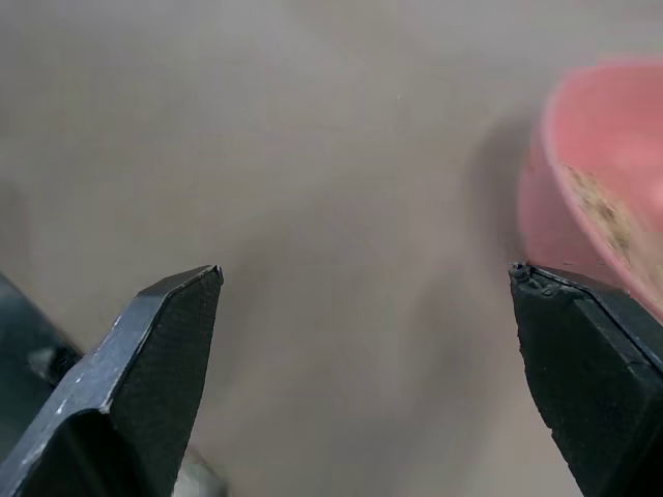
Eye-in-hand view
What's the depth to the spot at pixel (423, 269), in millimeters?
155 millimeters.
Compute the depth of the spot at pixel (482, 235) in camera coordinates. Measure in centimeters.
16.8 centimeters.
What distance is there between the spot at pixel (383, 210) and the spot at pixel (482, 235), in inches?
1.7 inches.
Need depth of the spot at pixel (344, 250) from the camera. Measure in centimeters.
15.5 centimeters.
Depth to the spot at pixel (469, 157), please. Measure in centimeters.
19.2 centimeters.
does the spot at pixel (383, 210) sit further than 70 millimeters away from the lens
Yes.
